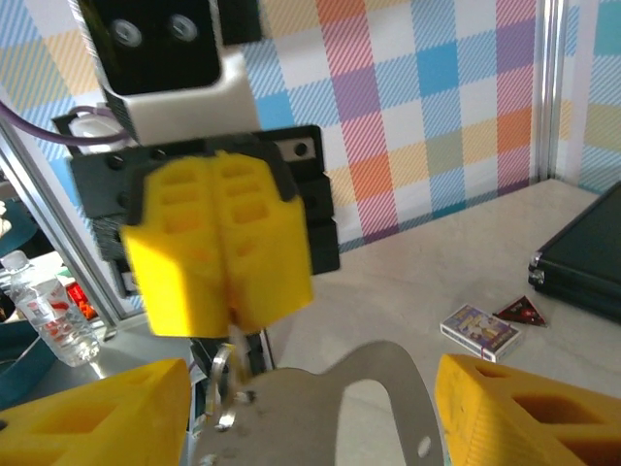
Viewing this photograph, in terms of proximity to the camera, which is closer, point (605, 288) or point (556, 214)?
point (605, 288)

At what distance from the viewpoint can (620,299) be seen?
46.3cm

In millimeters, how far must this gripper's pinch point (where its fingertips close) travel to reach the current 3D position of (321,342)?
524

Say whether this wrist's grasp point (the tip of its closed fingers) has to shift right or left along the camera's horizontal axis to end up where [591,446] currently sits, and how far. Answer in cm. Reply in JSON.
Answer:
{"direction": "right", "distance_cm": 4.2}

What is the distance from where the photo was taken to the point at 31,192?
64.6 centimetres

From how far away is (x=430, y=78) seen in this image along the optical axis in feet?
2.473

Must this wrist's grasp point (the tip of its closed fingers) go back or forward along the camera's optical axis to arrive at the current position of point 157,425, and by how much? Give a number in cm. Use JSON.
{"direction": "back", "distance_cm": 1.9}

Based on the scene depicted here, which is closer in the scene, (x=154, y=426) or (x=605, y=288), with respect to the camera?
(x=154, y=426)

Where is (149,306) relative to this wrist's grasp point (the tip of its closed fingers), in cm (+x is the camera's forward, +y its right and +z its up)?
(1.3, -4.5, 1.5)

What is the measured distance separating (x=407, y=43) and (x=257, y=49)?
28.3 centimetres

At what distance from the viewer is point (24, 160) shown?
63.1cm

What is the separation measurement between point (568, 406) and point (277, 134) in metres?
0.137

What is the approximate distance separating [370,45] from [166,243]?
713 millimetres

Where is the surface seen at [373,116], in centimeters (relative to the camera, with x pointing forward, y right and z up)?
(75.7, 13.3, 23.5)

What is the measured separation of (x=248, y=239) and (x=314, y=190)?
2.99 inches

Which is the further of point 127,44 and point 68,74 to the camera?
point 68,74

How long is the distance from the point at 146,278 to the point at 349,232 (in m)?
0.770

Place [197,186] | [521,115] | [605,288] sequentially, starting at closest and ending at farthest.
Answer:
[197,186], [605,288], [521,115]

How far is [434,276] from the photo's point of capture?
0.668m

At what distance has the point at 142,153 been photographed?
0.145m

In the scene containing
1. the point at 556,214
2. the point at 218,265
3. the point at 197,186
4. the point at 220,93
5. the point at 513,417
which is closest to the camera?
the point at 513,417

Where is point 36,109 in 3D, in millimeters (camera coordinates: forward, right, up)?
(620, -443, 206)

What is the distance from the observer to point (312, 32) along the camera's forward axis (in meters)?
0.666

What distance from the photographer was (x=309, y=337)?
0.615 meters

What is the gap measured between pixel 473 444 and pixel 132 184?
0.112m

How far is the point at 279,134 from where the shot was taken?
166 millimetres

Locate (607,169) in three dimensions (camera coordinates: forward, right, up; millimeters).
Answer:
(760, 608, 131)
